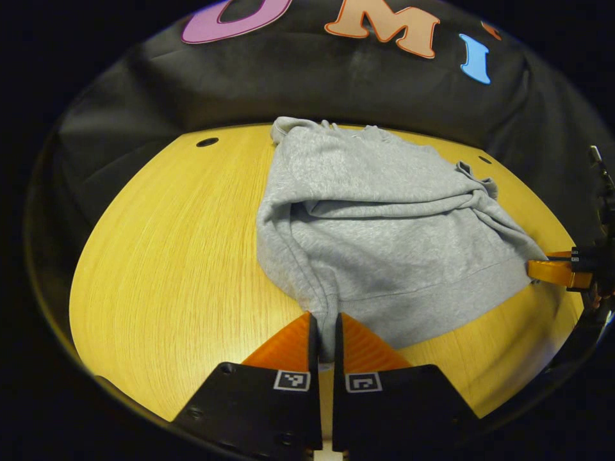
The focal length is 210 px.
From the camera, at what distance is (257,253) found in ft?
0.550

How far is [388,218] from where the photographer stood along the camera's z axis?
206 millimetres

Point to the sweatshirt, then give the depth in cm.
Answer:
(381, 224), 20.0 cm

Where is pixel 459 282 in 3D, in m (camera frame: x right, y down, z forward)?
(0.146, 0.057, 0.152)

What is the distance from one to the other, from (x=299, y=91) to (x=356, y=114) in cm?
16.3

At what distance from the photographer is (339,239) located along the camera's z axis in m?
0.181

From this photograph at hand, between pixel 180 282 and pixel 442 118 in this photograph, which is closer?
pixel 180 282

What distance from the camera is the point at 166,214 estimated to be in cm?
21.5

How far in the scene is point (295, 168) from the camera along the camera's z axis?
211 mm

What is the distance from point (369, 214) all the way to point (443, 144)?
0.483 metres

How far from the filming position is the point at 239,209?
0.724ft

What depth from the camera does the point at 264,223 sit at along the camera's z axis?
166 mm

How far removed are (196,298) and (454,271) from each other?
0.240 meters

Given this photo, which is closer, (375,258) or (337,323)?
(337,323)

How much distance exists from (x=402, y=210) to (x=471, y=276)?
112mm

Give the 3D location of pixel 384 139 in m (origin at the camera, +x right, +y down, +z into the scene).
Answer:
(0.152, -0.213, 0.360)

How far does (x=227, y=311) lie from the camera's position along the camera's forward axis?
0.140 metres

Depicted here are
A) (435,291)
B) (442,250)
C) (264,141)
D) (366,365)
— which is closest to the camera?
(366,365)
